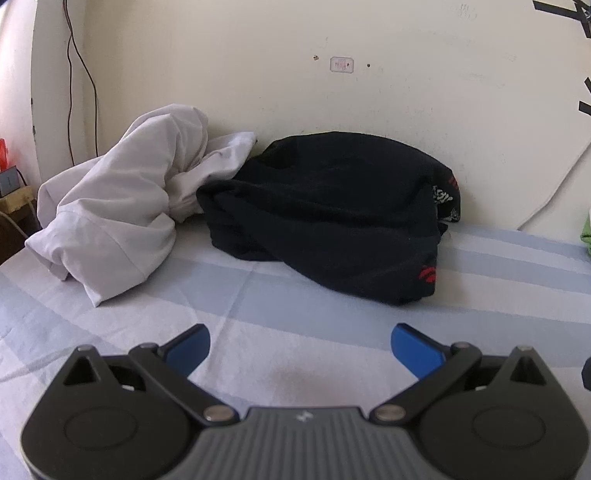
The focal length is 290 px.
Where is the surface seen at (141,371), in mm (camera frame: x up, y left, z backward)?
(-38, 46, -71)

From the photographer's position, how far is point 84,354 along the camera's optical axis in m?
0.070

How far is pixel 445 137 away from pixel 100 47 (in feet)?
2.402

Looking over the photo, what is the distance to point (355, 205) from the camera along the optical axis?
278 mm

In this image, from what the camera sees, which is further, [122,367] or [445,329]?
[445,329]

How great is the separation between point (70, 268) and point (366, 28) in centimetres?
46.6

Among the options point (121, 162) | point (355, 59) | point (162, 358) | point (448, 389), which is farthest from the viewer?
point (355, 59)

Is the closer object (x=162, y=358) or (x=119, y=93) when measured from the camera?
(x=162, y=358)

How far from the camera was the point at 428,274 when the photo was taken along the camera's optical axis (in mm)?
213

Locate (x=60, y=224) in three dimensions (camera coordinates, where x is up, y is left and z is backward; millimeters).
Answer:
(17, 219, -202)

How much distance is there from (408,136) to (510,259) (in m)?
0.230

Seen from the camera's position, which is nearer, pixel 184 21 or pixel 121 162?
pixel 121 162

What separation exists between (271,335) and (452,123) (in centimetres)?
38.6

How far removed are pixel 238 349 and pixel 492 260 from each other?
0.305 meters

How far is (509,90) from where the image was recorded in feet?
0.993

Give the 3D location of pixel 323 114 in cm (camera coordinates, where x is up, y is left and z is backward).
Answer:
(19.1, -4.3, -41.1)

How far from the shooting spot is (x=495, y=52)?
0.282m

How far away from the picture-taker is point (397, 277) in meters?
0.212

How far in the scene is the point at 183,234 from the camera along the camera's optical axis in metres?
0.332

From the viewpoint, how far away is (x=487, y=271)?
0.271m

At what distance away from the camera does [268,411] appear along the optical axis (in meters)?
0.059

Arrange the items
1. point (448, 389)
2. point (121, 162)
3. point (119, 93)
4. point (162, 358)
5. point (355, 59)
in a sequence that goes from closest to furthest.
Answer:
point (448, 389)
point (162, 358)
point (121, 162)
point (355, 59)
point (119, 93)

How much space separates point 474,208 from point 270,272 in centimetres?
35.9
